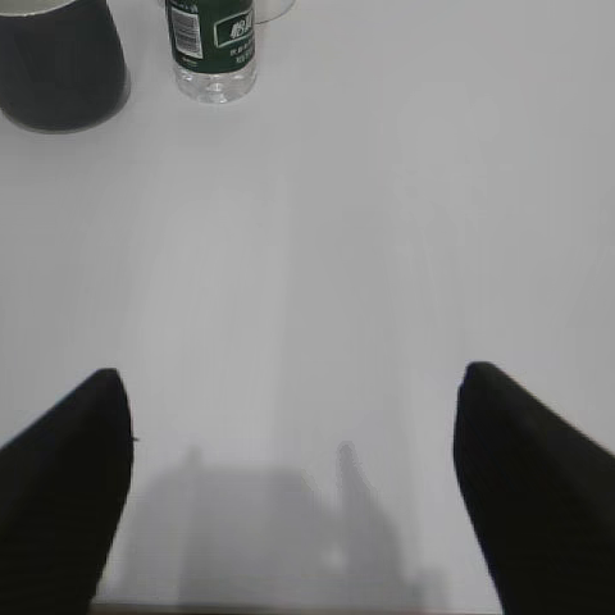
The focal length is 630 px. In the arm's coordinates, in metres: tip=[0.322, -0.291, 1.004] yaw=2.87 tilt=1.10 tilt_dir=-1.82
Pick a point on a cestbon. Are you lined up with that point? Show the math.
Cestbon: pixel (213, 44)
Going straight down, the gripper lands at: (308, 603)
Offset right in the image ≈ -0.050 m
Offset up in the image ≈ 0.307 m
Image right, in the arm's axes = (cos(yaw), sin(yaw)) = (cos(2.87), sin(2.87)) = (-0.963, 0.268)
Image up, in the arm's axes = (-sin(yaw), cos(yaw)) = (-0.268, -0.963)
Move = offset right × image right + offset up × image up = -0.050 × (-0.963, 0.268) + 0.307 × (-0.268, -0.963) = (-0.034, -0.309) m
New position = tip + move = (0.322, -0.291) + (-0.034, -0.309) = (0.288, -0.600) m
Distance to move = √((-0.034)² + (-0.309)²) = 0.311 m
Lined up (within 0.02 m)? 0.311 ≥ 0.02, so no
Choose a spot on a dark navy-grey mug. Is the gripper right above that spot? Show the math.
Dark navy-grey mug: pixel (39, 65)
Going straight down, the gripper lands at: (308, 603)
Offset right in the image ≈ -0.144 m
Offset up in the image ≈ 0.269 m
Image right, in the arm's axes = (cos(yaw), sin(yaw)) = (cos(2.87), sin(2.87)) = (-0.963, 0.268)
Image up, in the arm's axes = (-sin(yaw), cos(yaw)) = (-0.268, -0.963)
Move = offset right × image right + offset up × image up = -0.144 × (-0.963, 0.268) + 0.269 × (-0.268, -0.963) = (0.067, -0.298) m
New position = tip + move = (0.322, -0.291) + (0.067, -0.298) = (0.389, -0.589) m
Distance to move = √(0.067² + (-0.298)²) = 0.305 m
Lined up (within 0.02 m)? 0.305 ≥ 0.02, so no
